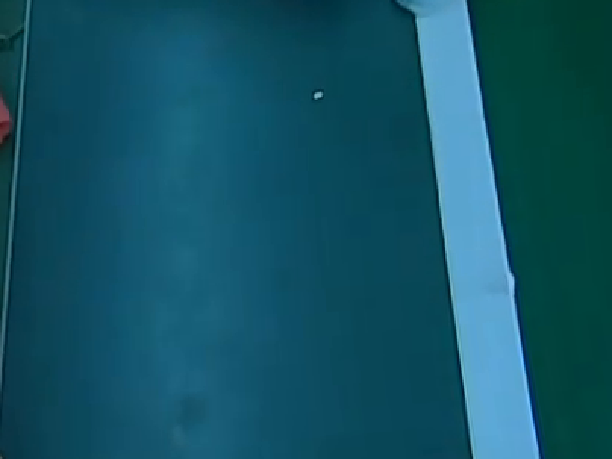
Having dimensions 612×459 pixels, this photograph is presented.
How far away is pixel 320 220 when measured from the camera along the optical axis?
64.2cm

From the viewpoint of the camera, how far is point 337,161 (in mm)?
657

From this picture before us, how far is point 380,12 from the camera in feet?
2.282

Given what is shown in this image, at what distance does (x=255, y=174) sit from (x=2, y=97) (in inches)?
37.09

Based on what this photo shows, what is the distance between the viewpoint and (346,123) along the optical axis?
2.191ft

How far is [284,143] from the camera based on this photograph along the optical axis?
675mm

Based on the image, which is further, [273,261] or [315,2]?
[315,2]

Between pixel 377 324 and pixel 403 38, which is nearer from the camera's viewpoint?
pixel 377 324

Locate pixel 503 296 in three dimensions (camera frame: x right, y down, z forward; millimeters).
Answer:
(131, 44, 641)

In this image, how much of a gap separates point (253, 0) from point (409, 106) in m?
0.157

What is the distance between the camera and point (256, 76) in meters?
0.698

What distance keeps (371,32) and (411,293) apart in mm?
206

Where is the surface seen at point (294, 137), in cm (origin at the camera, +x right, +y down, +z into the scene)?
(-0.8, -6.8, 67.4)

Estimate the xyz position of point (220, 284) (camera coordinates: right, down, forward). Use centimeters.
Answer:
(-5.9, 3.7, 63.6)

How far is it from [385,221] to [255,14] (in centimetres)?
20.6

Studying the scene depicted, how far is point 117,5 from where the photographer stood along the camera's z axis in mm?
719

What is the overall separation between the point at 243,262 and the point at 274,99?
13.3 centimetres

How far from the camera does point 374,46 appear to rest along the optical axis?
0.688m

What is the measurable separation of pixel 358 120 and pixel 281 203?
8.3 cm

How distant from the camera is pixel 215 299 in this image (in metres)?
0.633
